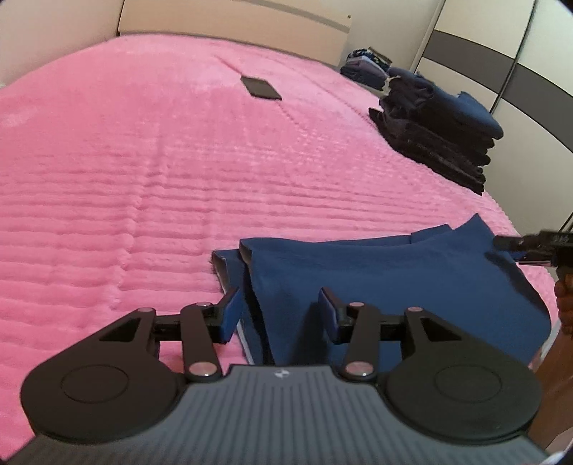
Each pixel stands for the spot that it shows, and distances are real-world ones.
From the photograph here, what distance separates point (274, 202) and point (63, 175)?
0.797 feet

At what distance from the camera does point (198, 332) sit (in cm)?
8.0

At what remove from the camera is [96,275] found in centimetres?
15.8

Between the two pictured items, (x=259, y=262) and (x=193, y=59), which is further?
(x=193, y=59)

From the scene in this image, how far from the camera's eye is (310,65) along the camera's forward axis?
132.1 cm

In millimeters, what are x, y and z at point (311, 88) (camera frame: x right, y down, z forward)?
(97, -463, 788)

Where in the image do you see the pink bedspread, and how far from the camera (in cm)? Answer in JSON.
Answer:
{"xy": [142, 179], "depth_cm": 25.0}

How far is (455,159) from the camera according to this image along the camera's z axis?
0.595m

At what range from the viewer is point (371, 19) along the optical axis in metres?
1.454

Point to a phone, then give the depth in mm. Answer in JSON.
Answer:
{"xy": [260, 87], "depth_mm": 623}

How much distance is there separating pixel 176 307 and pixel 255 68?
89.1 cm

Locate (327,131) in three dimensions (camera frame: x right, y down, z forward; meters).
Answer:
(0.093, -0.202, 0.520)

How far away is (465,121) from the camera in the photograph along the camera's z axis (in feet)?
1.747

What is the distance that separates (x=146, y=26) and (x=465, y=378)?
6.357 ft

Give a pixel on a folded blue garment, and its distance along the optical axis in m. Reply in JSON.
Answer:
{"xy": [393, 278], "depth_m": 0.207}

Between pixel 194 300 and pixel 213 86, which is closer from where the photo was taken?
pixel 194 300

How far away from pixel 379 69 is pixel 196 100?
5.699 feet

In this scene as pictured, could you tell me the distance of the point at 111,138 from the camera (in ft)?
0.942

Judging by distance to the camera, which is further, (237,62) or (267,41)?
(267,41)

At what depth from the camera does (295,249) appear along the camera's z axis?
0.199 metres
